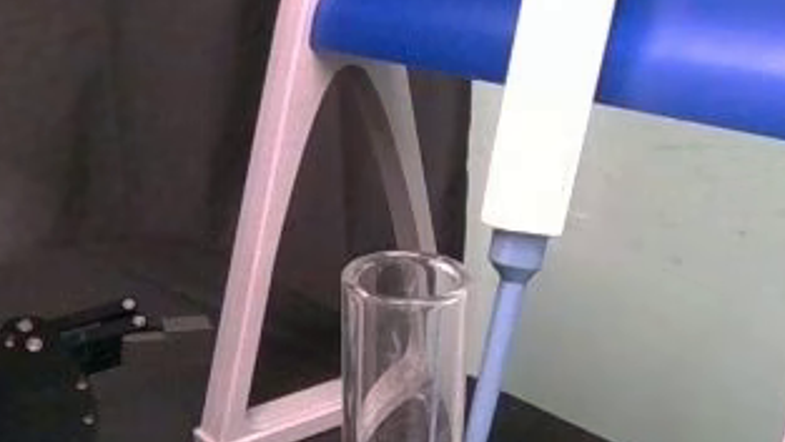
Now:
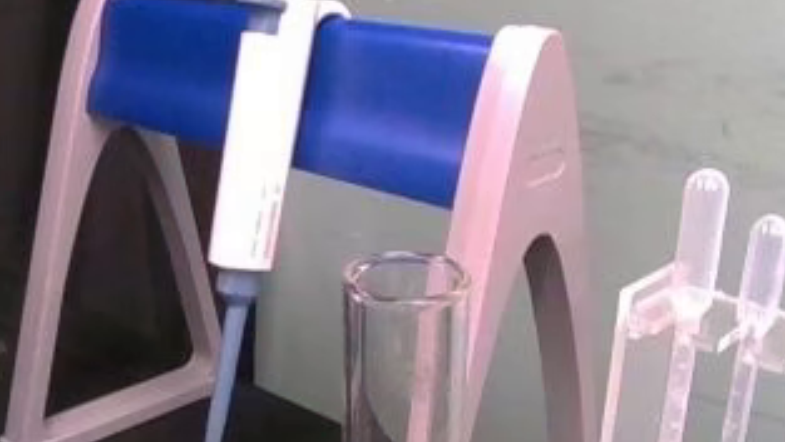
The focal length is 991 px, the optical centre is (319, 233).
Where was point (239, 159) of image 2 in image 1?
[528, 86]
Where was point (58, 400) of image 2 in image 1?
[263, 388]
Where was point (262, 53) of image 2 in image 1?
out of view
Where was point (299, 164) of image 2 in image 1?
[604, 97]
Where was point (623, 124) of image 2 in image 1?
out of view
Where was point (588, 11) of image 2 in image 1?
out of view
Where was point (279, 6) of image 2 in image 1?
out of view
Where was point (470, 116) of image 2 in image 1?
out of view
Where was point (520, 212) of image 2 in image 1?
out of view
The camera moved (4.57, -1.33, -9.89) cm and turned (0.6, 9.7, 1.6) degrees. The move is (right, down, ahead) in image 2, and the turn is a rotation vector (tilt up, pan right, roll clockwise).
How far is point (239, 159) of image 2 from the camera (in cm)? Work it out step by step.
In image 1: (528, 86)
Lens distortion: small
Without the rotation = (528, 86) rotated by (-0.6, -9.7, -1.6) degrees = (353, 96)
Parallax in x = 353 − 239 = 114 px
Pixels from centre = 353 − 319 = 34 px
Depth = (focal length × move right − pixels from centre × move ahead) ÷ parallax = (991 × 4.57 − 34 × (-9.89)) ÷ 114 = (4528.87 − (-336.26)) ÷ 114 = 4865.13 ÷ 114 = 42.7 cm
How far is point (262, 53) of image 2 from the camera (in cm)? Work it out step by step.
In image 1: out of view, so can't triangulate
Estimated depth ≈ 41.6 cm
